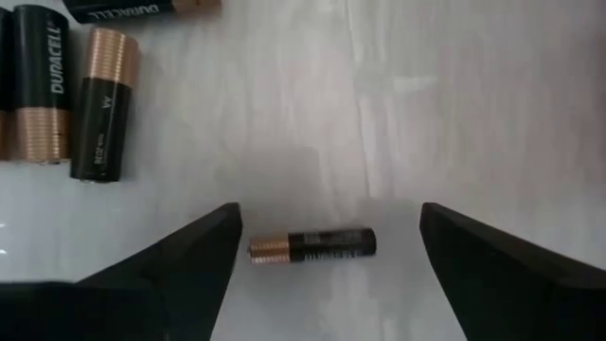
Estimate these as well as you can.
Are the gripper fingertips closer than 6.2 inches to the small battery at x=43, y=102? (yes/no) yes
